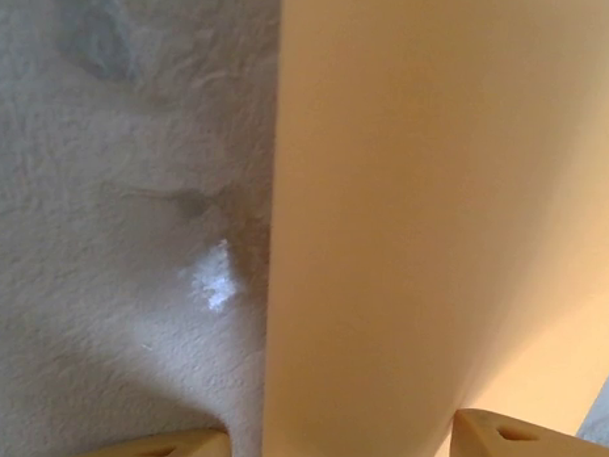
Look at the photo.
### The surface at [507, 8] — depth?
6.1 centimeters

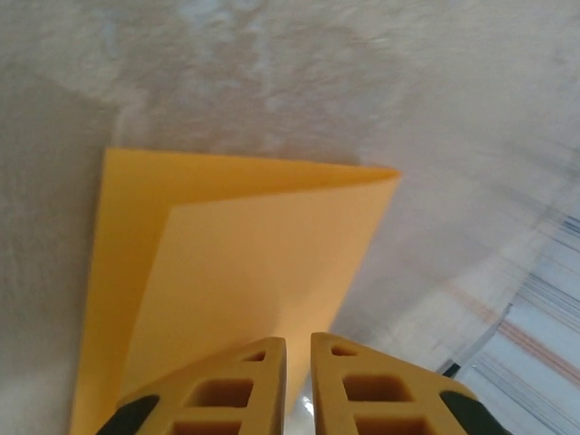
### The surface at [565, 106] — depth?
22.7 centimeters

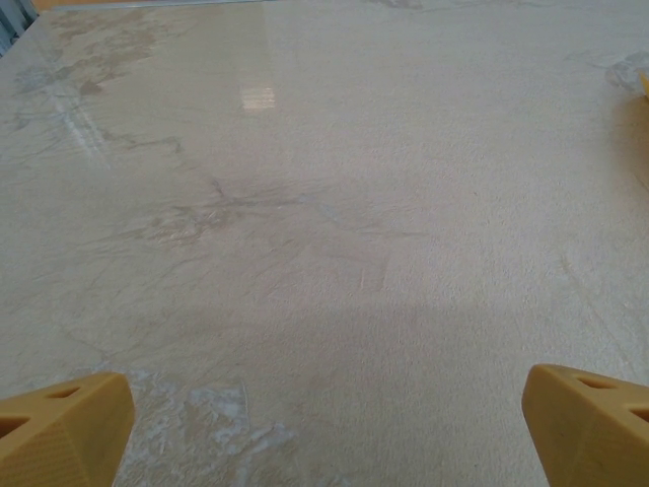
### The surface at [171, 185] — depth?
21.9 centimeters

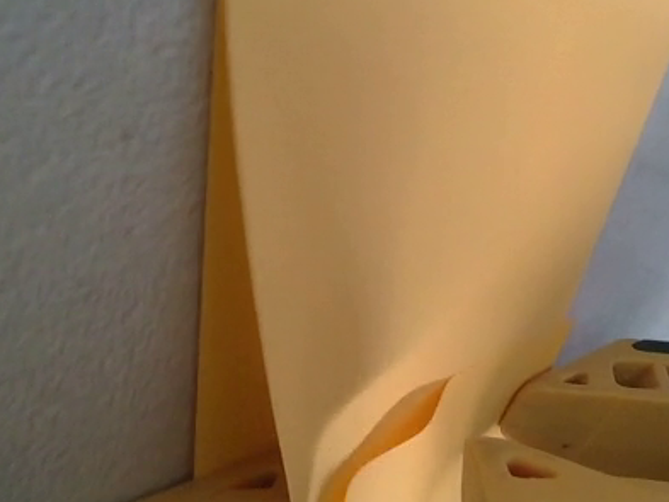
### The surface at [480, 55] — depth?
8.3 centimeters

